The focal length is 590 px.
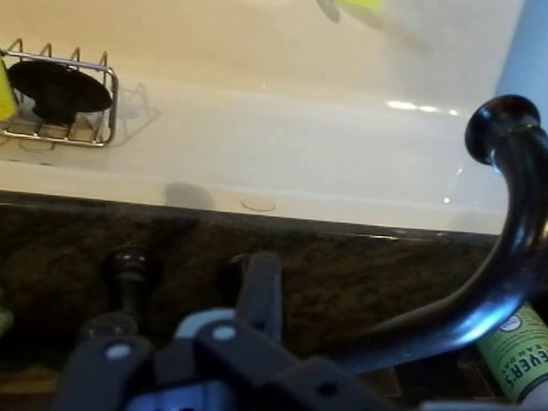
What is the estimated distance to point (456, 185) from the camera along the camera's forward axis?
1.984 ft

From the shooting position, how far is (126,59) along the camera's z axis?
0.634 m

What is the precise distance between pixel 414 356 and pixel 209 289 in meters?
0.288

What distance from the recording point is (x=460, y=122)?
27.56 inches

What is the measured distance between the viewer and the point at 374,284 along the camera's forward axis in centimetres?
54.2

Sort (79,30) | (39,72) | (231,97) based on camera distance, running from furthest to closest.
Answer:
(231,97)
(79,30)
(39,72)

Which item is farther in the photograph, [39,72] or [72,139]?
[72,139]

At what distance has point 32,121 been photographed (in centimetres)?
53.3

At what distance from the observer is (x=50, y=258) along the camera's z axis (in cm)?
49.0

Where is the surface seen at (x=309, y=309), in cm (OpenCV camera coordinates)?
(3.3, 9.7, 54.7)

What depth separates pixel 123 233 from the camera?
1.596 ft

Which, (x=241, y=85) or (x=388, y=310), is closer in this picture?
(x=388, y=310)

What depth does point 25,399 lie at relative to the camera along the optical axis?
0.483m

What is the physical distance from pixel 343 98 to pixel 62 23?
0.303 m

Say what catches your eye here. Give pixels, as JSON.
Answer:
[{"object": "wire caddy", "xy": [73, 128]}]

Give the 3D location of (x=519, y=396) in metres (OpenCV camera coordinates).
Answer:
(0.194, 0.151, 0.447)

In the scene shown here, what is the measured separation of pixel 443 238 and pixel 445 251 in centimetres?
1.3
